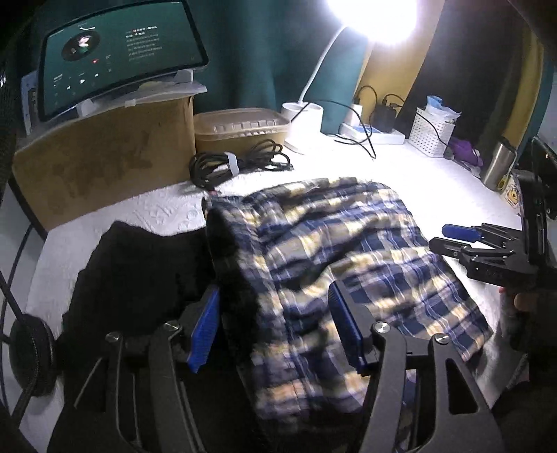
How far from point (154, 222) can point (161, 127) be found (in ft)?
0.34

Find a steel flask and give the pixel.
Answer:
[498,164]

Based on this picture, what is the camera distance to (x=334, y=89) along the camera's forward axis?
0.32 metres

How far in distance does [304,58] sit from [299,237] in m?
0.32

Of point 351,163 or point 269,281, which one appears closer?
point 269,281

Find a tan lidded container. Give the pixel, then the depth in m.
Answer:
[240, 131], 0.256 m

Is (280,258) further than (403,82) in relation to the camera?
No

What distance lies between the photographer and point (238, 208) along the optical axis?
4.87 inches

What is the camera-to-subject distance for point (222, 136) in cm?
24.8

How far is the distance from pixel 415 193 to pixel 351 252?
0.23 meters

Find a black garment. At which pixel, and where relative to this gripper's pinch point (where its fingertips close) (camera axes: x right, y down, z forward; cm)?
[139,272], offset (-10.6, -0.1, 0.9)

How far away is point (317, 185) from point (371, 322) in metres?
0.11

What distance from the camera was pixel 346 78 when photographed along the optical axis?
0.30m

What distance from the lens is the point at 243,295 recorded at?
102 mm

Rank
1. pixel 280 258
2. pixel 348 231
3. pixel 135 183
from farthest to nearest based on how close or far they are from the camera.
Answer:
pixel 135 183 → pixel 348 231 → pixel 280 258

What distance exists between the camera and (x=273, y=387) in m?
0.09

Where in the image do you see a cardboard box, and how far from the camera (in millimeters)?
[104, 164], 171 millimeters

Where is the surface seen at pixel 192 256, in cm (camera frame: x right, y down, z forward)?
(-6.7, 2.2, 16.1)

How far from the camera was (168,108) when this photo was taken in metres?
0.17

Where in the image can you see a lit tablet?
(118, 59)

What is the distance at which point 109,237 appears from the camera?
14.3 cm

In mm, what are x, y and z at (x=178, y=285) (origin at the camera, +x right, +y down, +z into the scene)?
(-72, 42, 141)
